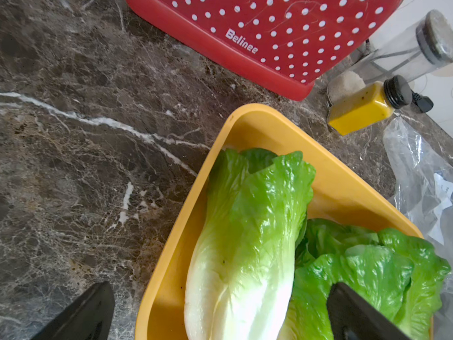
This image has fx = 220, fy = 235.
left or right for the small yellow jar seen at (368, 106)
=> right
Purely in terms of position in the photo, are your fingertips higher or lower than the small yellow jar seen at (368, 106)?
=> lower
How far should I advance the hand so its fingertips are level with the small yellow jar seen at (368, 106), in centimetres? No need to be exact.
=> 27
